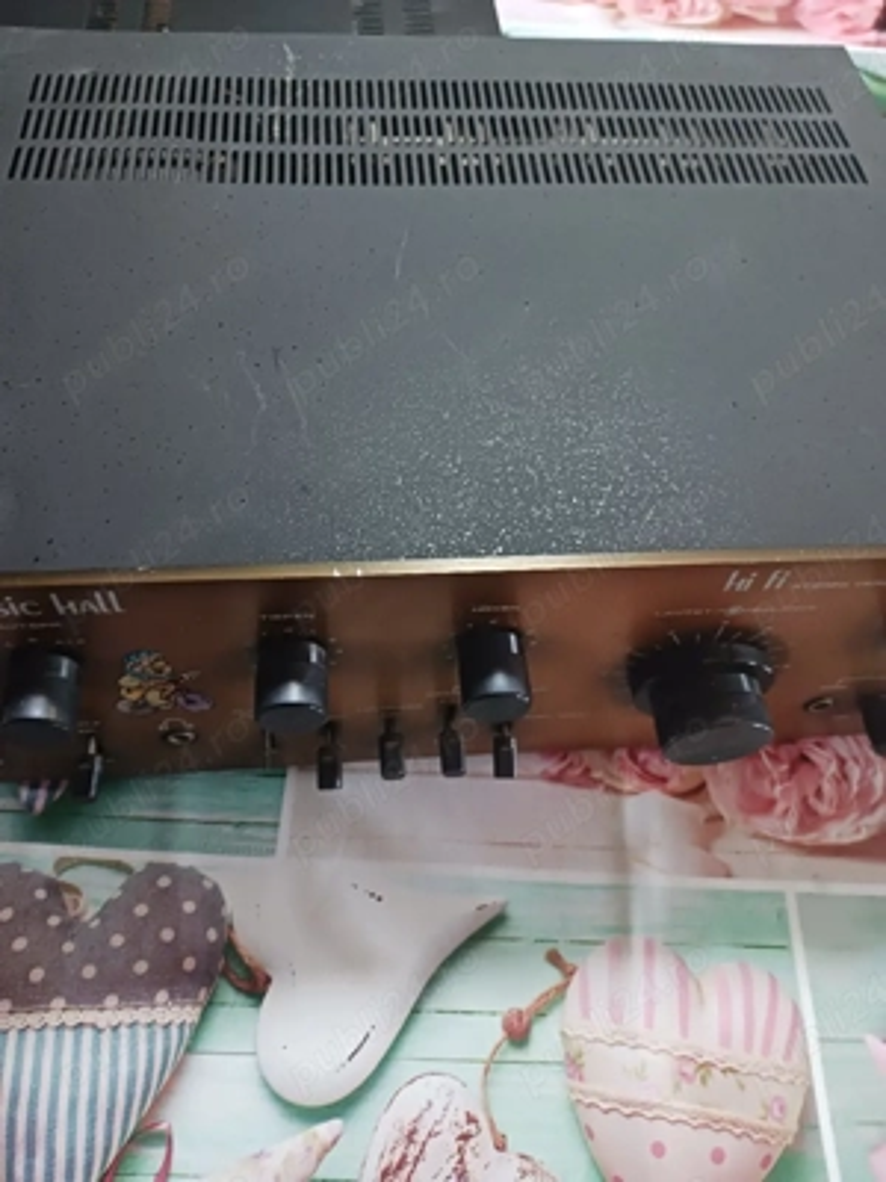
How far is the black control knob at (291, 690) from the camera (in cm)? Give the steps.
Endpoints: (287, 633), (287, 736)
Physical size: about 3.6 cm
Size in pixels = 736 - 633 = 103 px
Focal length: about 920 px
Depth = focal length * physical size / size in pixels = 920 * 3.6 / 103 = 32.2 cm
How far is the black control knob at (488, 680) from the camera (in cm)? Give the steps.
Endpoints: (493, 624), (493, 724)
Physical size: about 3.6 cm
Size in pixels = 724 - 624 = 100 px
Depth = focal length * physical size / size in pixels = 920 * 3.6 / 100 = 33.1 cm
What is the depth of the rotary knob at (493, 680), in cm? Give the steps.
Endpoints: (493, 624), (493, 724)
Physical size: about 3.6 cm
Size in pixels = 724 - 624 = 100 px
Depth = focal length * physical size / size in pixels = 920 * 3.6 / 100 = 33.1 cm
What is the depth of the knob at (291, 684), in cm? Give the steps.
Endpoints: (291, 633), (291, 735)
Physical size: about 3.5 cm
Size in pixels = 735 - 633 = 102 px
Depth = focal length * physical size / size in pixels = 920 * 3.5 / 102 = 31.6 cm
